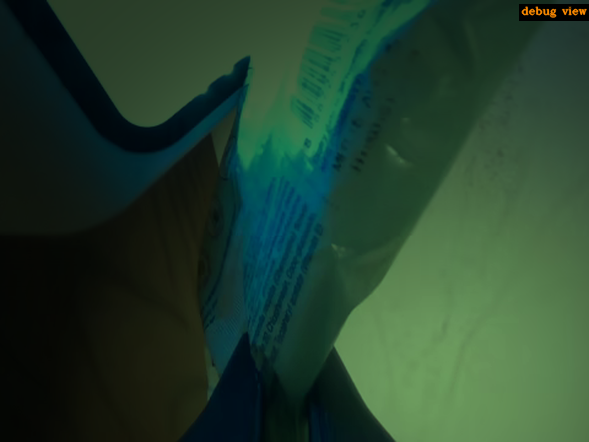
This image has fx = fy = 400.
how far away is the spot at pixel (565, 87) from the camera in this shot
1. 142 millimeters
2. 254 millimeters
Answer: 1
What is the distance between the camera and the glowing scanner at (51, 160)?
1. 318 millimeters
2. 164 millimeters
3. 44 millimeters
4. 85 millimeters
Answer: 4
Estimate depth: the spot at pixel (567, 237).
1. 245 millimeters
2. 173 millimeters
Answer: 2
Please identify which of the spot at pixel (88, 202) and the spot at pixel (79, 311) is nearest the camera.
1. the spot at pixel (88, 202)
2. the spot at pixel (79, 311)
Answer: 1
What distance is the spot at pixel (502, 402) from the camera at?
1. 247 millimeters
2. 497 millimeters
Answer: 1
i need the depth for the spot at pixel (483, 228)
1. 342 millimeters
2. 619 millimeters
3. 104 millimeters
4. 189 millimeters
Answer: 4
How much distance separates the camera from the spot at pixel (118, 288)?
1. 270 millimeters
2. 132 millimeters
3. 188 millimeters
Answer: 3
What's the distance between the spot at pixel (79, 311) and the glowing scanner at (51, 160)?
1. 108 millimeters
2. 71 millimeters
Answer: 1
